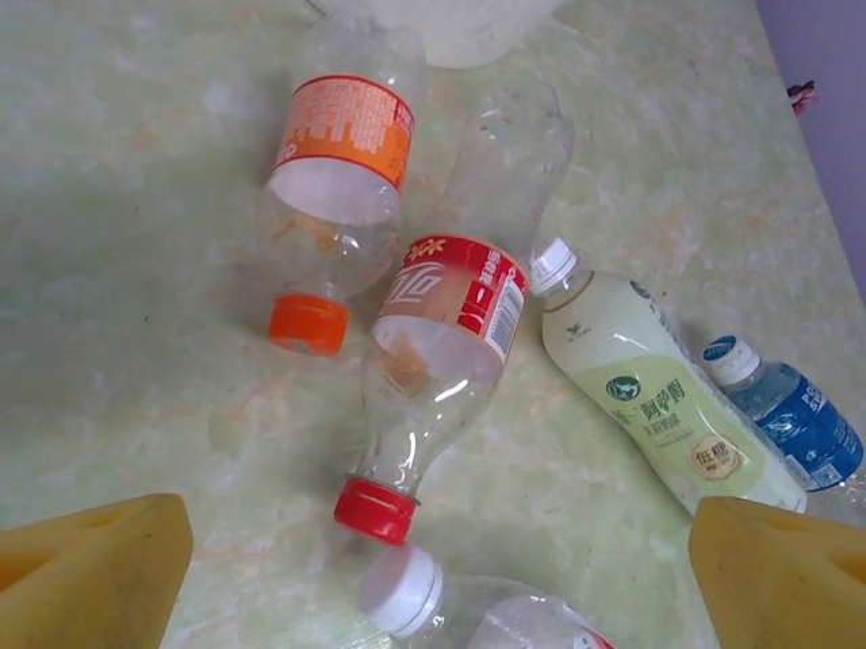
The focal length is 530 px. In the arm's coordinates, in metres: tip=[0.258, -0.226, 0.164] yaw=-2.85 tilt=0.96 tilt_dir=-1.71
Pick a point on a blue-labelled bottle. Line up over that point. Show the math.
Blue-labelled bottle: pixel (822, 449)
Where the gripper would land: (252, 495)
Error right in the image ≈ 0.343 m
Error up in the image ≈ 0.034 m
Image right, in the arm's axes = (cos(yaw), sin(yaw)) = (cos(-2.85), sin(-2.85)) = (-0.958, -0.287)
Image up, in the arm's axes = (-sin(yaw), cos(yaw)) = (0.287, -0.958)
Move = error right · image right + error up · image up = 0.343 · (-0.958, -0.287) + 0.034 · (0.287, -0.958) = (-0.319, -0.131) m
New position = tip + move = (0.258, -0.226) + (-0.319, -0.131) = (-0.061, -0.357) m
Length of the move = √((-0.319)² + (-0.131)²) = 0.345 m
Lined up to begin with (within 0.02 m)? 0.345 ≥ 0.02, so no
